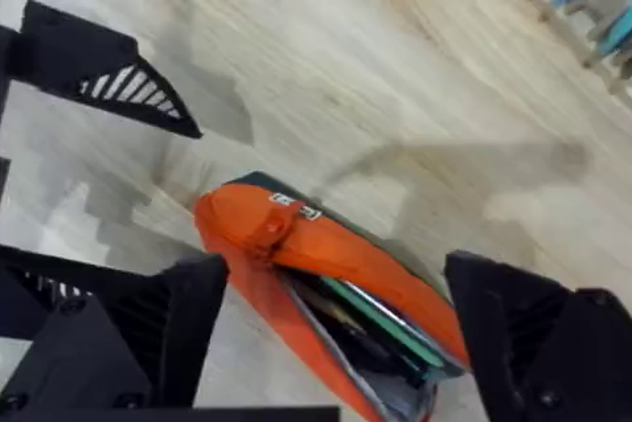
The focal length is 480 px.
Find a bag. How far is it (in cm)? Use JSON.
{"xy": [280, 238], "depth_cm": 30.6}
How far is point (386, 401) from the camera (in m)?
0.347
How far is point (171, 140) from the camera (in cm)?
40.4
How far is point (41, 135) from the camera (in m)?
0.416
